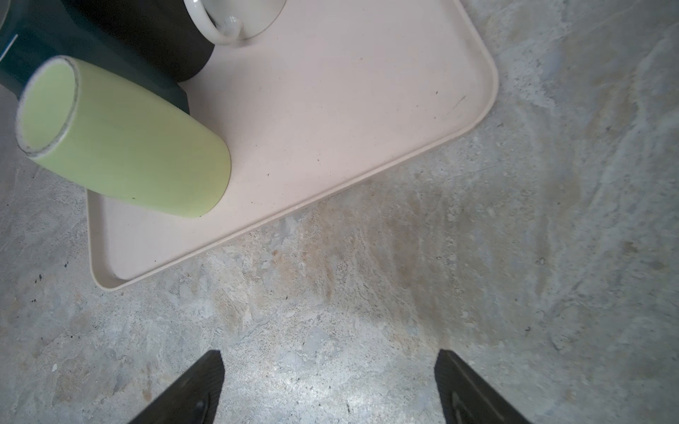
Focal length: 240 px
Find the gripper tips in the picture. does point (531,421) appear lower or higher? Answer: lower
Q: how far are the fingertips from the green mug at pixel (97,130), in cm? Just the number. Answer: 16.7
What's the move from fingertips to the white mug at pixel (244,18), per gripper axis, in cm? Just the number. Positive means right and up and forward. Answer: [-7.1, 15.0, 21.0]
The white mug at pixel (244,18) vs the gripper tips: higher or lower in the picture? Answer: higher
